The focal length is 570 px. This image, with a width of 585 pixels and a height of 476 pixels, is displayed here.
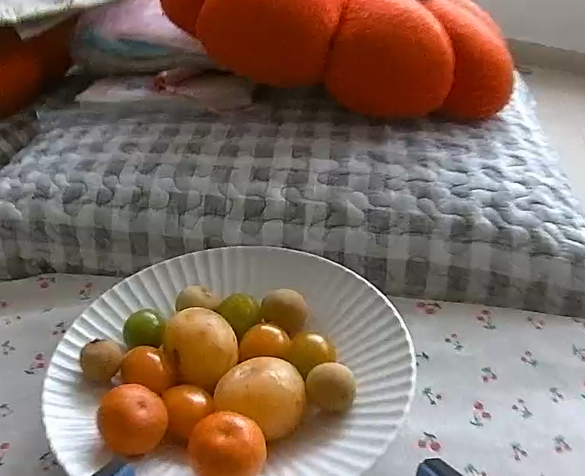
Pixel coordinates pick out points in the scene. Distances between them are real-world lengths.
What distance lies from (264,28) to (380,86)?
107 mm

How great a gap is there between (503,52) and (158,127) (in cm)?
33.9

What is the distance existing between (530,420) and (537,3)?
218.4cm

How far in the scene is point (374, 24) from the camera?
458mm

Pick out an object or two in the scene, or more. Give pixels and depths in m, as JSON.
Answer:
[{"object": "plate", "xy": [357, 306], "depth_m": 0.353}]

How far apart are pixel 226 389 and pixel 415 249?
18.3cm

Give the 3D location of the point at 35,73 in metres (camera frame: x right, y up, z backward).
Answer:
(-0.303, 0.209, -0.622)

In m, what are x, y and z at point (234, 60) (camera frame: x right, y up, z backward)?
(-0.049, 0.157, -0.483)

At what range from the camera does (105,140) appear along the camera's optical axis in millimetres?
504

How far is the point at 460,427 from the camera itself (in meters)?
0.32

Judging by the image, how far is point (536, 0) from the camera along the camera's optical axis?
201.9 cm

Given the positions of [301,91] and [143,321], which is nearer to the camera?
[143,321]

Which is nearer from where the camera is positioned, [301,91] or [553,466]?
[553,466]

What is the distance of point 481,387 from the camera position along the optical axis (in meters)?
0.34

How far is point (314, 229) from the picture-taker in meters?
0.42

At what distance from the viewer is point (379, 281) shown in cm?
41.3

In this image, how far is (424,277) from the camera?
407mm

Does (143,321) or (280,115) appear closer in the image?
(143,321)
